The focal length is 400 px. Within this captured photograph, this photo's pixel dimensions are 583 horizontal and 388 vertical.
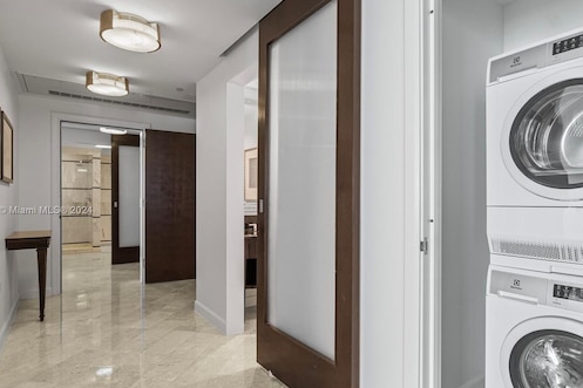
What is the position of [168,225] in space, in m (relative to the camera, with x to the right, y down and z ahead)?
(-1.70, 0.45, 5.65)

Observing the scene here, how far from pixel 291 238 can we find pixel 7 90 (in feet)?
10.8

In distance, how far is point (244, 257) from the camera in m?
3.61

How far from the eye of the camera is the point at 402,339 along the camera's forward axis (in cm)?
161

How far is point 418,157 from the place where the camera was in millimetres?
1566

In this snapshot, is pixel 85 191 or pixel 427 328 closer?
pixel 427 328

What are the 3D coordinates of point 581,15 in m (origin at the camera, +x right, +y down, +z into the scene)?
(1.53, -0.94, 2.05)

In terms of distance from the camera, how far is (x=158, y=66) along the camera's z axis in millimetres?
3819

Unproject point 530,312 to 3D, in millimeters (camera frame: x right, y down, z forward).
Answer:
(921, 456, 1457)

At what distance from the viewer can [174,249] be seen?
568cm

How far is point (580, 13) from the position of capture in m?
2.05

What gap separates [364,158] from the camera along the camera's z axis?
1844 millimetres

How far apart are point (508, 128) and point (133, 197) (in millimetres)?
7141

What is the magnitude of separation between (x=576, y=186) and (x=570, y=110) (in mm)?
291

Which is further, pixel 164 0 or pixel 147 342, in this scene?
pixel 147 342

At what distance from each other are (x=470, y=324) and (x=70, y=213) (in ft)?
31.5

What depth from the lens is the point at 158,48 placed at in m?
3.09

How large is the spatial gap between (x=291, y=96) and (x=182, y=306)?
112 inches

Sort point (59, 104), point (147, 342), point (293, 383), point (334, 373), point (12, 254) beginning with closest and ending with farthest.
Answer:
point (334, 373) → point (293, 383) → point (147, 342) → point (12, 254) → point (59, 104)

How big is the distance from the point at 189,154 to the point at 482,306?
15.1 feet

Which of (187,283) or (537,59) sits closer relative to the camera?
(537,59)

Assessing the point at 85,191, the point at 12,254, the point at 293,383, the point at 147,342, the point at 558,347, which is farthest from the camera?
the point at 85,191

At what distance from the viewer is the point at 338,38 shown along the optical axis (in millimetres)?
1975
